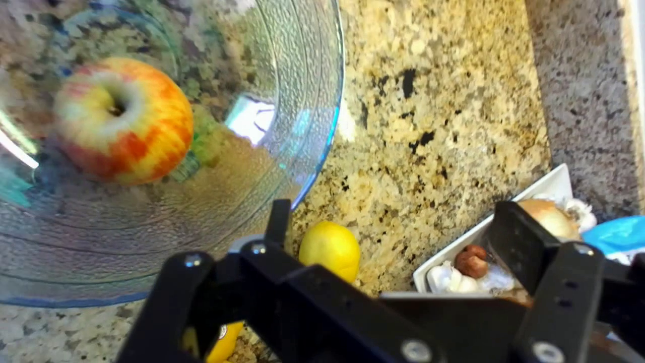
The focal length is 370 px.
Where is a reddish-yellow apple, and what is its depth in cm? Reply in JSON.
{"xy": [123, 121], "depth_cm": 22.2}
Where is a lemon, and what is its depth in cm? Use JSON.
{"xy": [330, 249], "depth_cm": 33.3}
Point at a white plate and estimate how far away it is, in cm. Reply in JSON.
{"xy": [559, 183], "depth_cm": 50.0}
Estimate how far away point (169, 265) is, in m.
0.105
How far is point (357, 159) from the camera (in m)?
0.391
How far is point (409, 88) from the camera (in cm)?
40.6
